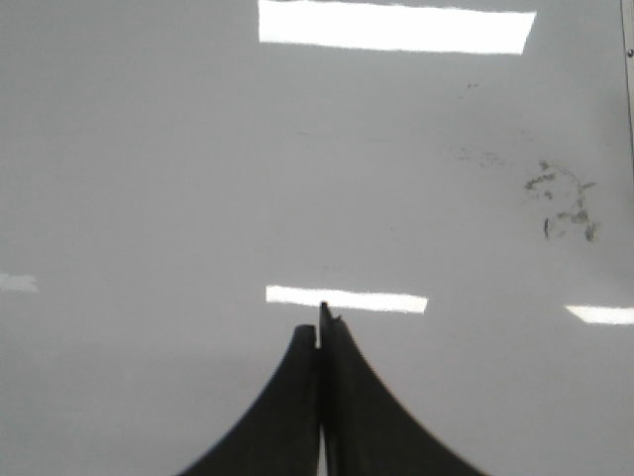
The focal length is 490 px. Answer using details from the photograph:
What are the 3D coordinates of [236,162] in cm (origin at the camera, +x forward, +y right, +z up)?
(35.5, -5.7, 4.7)

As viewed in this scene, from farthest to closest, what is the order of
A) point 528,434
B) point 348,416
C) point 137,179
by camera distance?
1. point 137,179
2. point 528,434
3. point 348,416

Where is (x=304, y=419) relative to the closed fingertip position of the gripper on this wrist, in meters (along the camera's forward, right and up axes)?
(-0.042, -0.004, 0.003)

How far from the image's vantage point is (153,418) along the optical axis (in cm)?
32.6

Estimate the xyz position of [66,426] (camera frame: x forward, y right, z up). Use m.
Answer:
(0.324, -0.163, -0.132)

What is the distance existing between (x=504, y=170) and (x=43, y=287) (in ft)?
1.105

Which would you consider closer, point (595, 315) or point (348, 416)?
point (348, 416)

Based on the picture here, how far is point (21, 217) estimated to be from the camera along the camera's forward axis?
347 millimetres

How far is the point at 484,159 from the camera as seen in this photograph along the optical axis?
361 mm

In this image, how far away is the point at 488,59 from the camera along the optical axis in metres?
0.379

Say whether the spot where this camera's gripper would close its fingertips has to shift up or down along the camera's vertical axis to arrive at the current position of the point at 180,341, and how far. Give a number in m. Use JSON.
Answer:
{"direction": "down", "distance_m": 0.046}

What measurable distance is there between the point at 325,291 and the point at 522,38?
250 mm

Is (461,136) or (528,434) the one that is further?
(461,136)

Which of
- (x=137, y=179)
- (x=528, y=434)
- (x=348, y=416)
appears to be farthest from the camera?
(x=137, y=179)

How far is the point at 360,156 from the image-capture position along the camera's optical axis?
0.359 m

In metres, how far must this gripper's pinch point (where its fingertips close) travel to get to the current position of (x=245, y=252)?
0.233

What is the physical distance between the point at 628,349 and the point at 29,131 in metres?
0.448

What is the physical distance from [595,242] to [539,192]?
0.169 ft

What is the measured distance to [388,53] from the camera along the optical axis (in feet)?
1.239

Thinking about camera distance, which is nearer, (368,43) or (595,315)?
(595,315)

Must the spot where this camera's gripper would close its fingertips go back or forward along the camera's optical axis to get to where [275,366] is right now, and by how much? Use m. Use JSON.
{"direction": "forward", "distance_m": 0.216}

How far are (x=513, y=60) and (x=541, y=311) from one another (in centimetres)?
19.1

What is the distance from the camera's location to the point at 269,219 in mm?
348

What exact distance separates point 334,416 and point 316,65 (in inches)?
13.02

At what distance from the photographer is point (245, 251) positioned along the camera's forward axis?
0.344 metres

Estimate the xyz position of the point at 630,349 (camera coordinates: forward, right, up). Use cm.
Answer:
(33.4, 21.5, -8.3)

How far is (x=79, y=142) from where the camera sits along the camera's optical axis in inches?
14.04
